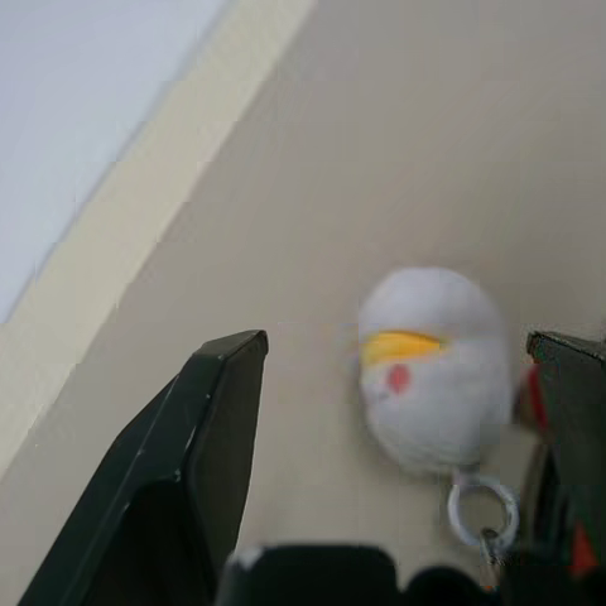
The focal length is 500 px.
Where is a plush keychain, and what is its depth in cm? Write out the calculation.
Location: (436, 369)
Edges: (366, 417), (510, 410)
Size in pixels = sqrt((510 - 366)^2 + (417 - 410)^2) = 144 px
Real size: about 4.4 cm
Distance from the camera = focal length * real size / size in pixels = 500 * 4.4 / 144 = 15.3 cm
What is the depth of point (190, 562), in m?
0.065
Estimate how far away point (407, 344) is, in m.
0.149
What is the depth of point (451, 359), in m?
0.145
